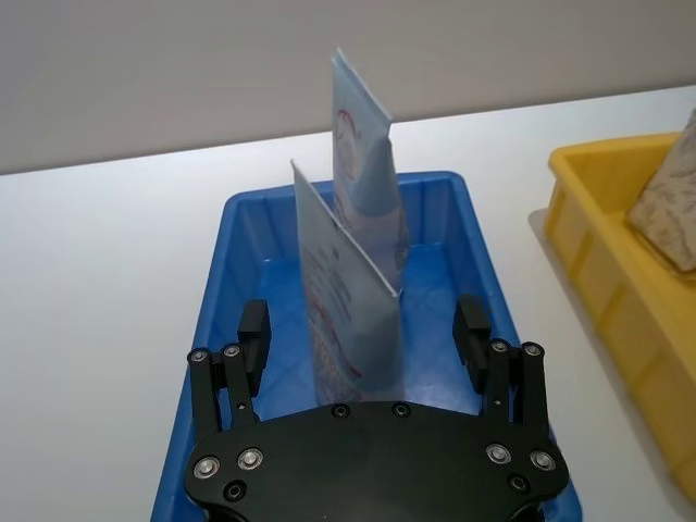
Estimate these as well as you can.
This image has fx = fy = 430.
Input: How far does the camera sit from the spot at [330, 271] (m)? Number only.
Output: 0.159
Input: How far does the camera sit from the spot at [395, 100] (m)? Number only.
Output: 0.472
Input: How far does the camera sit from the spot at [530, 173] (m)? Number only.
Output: 0.429
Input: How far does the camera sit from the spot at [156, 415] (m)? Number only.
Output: 0.290
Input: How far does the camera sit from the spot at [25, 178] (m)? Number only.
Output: 0.465
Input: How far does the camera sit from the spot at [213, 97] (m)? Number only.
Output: 0.435
